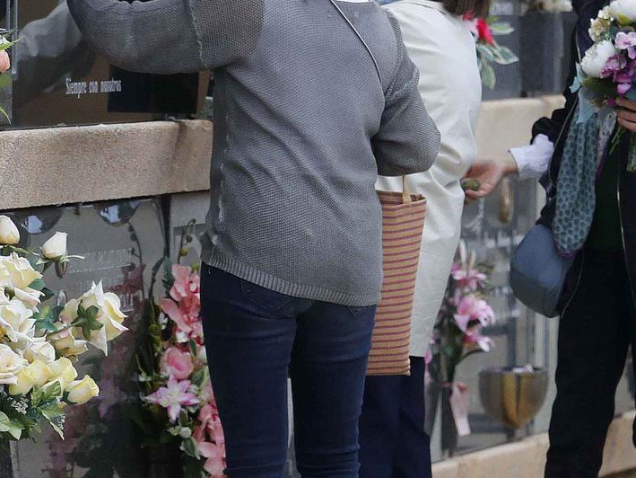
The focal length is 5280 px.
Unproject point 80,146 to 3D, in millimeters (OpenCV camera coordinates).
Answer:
(-517, -200, 11522)

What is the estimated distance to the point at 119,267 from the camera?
1198 cm

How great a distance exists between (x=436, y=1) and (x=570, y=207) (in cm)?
57

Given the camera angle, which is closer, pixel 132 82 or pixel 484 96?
pixel 132 82

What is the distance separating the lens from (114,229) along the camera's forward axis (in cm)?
1192

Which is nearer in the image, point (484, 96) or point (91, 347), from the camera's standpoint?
point (91, 347)

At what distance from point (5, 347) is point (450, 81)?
64.3 inches

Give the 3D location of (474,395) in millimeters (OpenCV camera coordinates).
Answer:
(452, 454, 15311)

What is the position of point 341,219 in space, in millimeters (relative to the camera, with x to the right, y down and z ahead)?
(47, -39, 10629)

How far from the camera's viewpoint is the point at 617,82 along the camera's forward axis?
1145cm

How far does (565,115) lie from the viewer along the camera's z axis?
12.2m

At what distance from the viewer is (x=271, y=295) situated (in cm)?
1052

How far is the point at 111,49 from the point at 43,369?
2.16 ft

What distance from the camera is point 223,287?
10.6 metres

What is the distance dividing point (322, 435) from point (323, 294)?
1.28ft

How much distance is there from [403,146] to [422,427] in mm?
1076

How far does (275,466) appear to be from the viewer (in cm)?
1078

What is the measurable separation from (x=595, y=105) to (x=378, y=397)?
0.81 meters

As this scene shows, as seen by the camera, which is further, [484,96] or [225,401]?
[484,96]

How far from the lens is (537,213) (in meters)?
16.3

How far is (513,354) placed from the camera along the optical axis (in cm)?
1601
